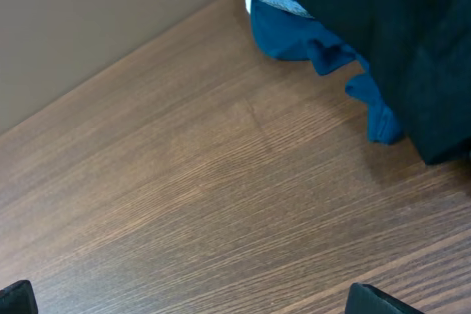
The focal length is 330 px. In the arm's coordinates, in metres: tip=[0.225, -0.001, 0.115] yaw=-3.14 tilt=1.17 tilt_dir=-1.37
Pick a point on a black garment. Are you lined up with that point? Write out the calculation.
Black garment: pixel (439, 45)
Going straight down, the gripper lands: below the picture
Offset right in the picture ≈ 0.129 m
Offset up in the picture ≈ 0.150 m
Picture right, in the arm's axes = (cos(yaw), sin(yaw)) = (cos(-3.14), sin(-3.14)) = (-1.000, -0.002)
Picture up, in the arm's axes = (-sin(yaw), cos(yaw)) = (0.002, -1.000)
Move = offset right · picture right + offset up · picture up = 0.129 · (-1.000, -0.002) + 0.150 · (0.002, -1.000) = (-0.129, -0.150) m
New position = tip + move = (0.225, -0.001) + (-0.129, -0.150) = (0.096, -0.151) m
Distance to move = √((-0.129)² + (-0.150)²) = 0.198 m
Lined up (within 0.02 m)? 0.198 ≥ 0.02, so no
